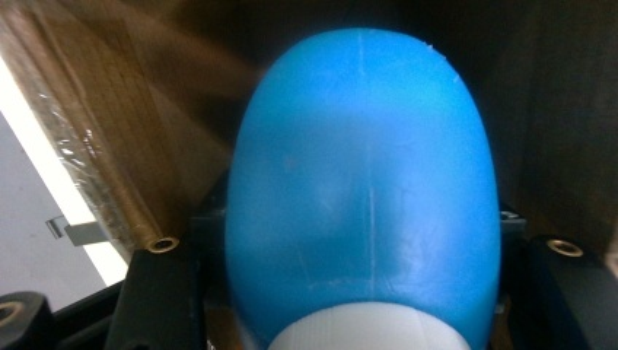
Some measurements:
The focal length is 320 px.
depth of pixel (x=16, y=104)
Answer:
23.5cm
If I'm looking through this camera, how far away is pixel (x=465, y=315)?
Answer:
6.2cm
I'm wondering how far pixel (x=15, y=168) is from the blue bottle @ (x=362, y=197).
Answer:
35.8cm
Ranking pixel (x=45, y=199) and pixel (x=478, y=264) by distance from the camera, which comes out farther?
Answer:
Pixel (x=45, y=199)
